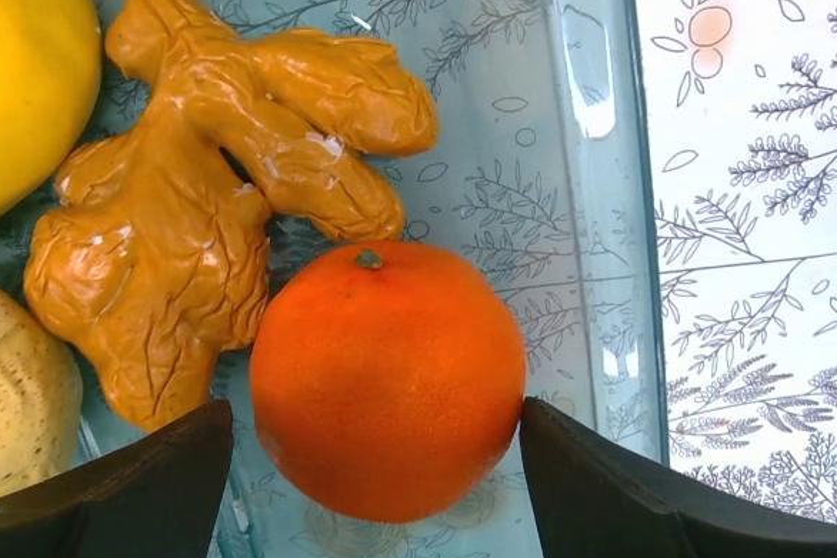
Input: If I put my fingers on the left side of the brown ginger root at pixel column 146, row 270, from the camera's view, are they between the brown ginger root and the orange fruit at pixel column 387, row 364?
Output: No
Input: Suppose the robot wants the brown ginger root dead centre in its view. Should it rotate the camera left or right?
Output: Left
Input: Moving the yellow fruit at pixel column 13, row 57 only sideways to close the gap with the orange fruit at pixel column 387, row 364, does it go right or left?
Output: Right
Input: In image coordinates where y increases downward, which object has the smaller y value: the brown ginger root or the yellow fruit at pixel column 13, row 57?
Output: The yellow fruit
